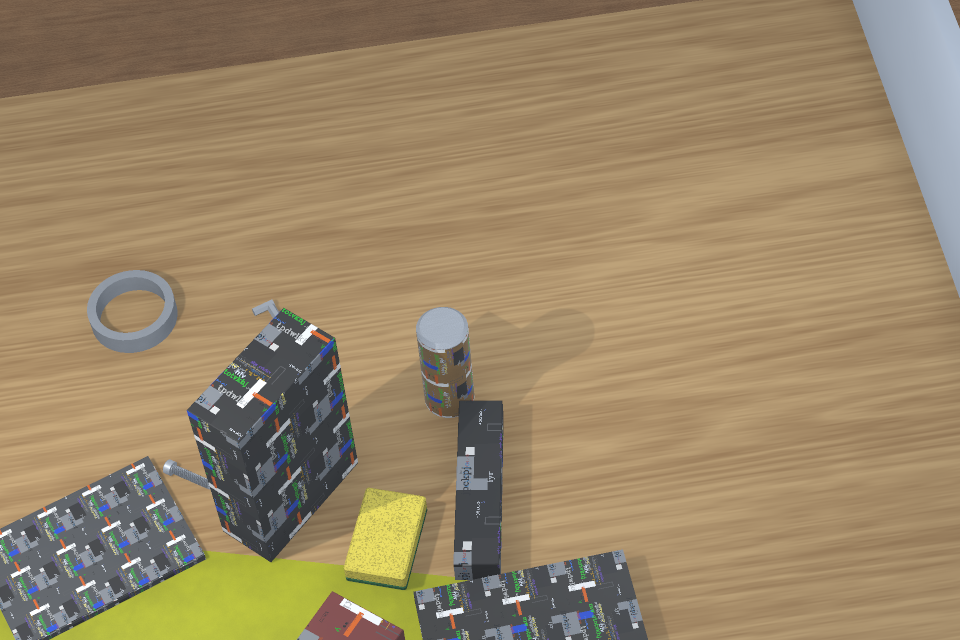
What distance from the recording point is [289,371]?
188.7 cm

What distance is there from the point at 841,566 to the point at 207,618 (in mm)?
633

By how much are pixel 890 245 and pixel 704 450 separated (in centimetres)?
34.4

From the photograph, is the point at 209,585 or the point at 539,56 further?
the point at 539,56

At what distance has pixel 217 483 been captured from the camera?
195.8 cm

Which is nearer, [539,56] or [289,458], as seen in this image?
[289,458]

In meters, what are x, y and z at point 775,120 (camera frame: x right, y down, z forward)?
(0.345, -0.233, 2.343)

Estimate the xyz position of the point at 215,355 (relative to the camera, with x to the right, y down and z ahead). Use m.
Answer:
(-0.288, 0.039, 2.183)

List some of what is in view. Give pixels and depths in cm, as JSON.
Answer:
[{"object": "can", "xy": [445, 360], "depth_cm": 203.0}]

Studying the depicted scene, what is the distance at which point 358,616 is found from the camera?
1.78 meters

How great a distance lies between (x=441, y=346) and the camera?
201.4cm

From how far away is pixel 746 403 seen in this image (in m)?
2.11

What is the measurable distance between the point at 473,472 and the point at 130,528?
0.35 metres

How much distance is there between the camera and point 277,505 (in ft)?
6.48

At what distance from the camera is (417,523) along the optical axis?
2.02 meters

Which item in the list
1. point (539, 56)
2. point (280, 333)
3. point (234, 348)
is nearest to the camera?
point (280, 333)

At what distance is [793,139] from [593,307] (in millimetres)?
334

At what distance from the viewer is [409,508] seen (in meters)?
2.03
